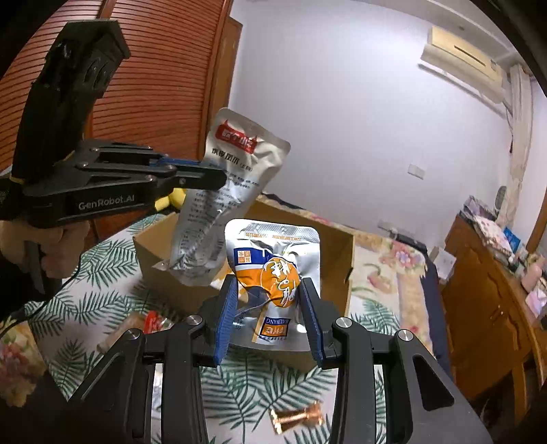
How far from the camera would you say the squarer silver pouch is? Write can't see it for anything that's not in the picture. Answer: 4.7 inches
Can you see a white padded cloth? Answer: No
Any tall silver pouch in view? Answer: Yes
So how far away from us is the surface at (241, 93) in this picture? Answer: 73.0 inches
